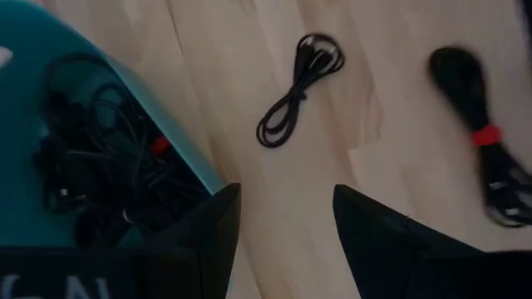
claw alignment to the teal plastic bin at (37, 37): left 201 mm and up 69 mm
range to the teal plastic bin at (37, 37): 221 mm
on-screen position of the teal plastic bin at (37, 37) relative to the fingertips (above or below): above
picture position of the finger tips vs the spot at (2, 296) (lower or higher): higher
